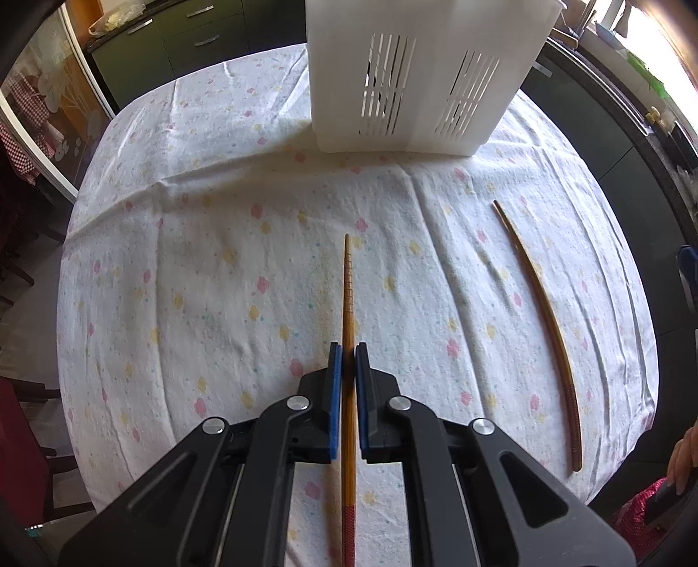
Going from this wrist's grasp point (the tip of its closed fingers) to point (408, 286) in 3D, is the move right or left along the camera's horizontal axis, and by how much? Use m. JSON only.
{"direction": "right", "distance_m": 0.035}

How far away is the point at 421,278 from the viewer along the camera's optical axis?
0.496 feet

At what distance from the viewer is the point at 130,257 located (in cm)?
14.5

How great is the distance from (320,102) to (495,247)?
146 mm

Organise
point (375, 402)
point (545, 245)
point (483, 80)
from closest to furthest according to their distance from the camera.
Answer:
1. point (375, 402)
2. point (483, 80)
3. point (545, 245)

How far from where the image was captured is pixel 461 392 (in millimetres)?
132

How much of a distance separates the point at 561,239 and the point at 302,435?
0.764 feet

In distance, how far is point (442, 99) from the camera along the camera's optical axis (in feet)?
0.43

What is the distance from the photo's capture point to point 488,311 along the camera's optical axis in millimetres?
147

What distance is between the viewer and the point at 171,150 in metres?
0.18

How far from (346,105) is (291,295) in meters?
0.12

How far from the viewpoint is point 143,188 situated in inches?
6.43

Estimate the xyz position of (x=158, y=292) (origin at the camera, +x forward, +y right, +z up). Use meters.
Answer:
(0.139, -0.118, -0.004)

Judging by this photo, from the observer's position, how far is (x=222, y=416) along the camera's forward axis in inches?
4.75

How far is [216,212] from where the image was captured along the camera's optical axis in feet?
0.52

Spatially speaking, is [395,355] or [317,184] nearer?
[395,355]

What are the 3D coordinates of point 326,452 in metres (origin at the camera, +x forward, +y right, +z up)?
(0.067, -0.006, -0.048)

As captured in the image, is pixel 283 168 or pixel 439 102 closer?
pixel 439 102

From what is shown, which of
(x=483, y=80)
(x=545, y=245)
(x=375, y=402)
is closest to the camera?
(x=375, y=402)

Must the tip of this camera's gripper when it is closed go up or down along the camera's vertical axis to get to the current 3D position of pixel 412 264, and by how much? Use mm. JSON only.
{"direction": "up", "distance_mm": 47}

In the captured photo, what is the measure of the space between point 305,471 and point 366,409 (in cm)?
7.4

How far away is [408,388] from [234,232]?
0.14m

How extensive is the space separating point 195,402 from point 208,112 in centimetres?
24.8

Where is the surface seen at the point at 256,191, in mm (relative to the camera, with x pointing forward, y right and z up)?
(164, -60, 63)

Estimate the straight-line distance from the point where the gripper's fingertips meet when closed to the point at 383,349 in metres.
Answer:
0.02

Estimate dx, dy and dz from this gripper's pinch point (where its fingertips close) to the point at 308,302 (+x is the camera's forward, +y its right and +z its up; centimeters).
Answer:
(1.3, -2.0, 2.6)
